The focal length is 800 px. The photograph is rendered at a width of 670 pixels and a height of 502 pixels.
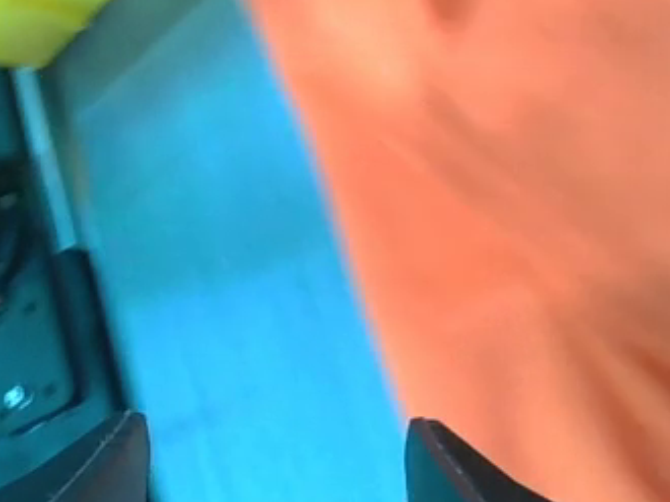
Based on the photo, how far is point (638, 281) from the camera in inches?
7.92

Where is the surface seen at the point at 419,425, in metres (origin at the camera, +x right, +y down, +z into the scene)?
(0.014, 0.030, 0.135)

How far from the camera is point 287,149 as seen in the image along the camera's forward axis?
286mm

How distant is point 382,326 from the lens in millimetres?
250

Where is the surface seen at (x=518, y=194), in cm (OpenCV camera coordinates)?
(5.0, -1.5, 22.3)

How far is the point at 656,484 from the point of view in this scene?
0.648ft

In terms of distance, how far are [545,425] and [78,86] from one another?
0.834ft

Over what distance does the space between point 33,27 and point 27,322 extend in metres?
0.128

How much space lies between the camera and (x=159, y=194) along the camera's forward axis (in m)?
0.324

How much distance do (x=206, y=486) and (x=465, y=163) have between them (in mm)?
160

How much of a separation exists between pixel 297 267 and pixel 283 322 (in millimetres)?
20

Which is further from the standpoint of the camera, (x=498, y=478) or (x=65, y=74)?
(x=65, y=74)

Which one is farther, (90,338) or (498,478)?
(90,338)

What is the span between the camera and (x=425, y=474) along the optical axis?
0.411 ft

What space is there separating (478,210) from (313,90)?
0.236 feet

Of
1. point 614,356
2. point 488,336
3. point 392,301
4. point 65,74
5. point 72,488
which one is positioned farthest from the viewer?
point 65,74

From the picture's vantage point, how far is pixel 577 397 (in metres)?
0.210

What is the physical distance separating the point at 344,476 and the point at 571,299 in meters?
0.101

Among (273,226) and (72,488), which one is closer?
(72,488)

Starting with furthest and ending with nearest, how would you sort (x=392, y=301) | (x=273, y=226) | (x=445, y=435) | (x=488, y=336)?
(x=273, y=226)
(x=392, y=301)
(x=488, y=336)
(x=445, y=435)

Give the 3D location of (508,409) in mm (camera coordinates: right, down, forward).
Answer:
(48, 44, 221)

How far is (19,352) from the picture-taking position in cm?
36.0

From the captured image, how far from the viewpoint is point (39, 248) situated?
354 millimetres
